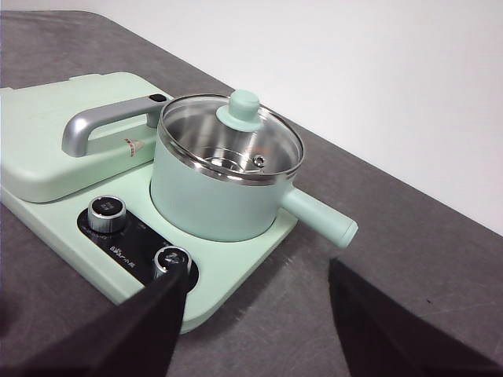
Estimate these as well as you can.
The axial distance from the jaws to the pot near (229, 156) is 30.2 cm.
Aligning the TCP with the pot requires a shift to the left.
The lid near (231, 137) lies ahead of the gripper tips, along the gripper axis, by 28.2 cm.
Relative to my fingers, the lid near (231, 137) is on my left.
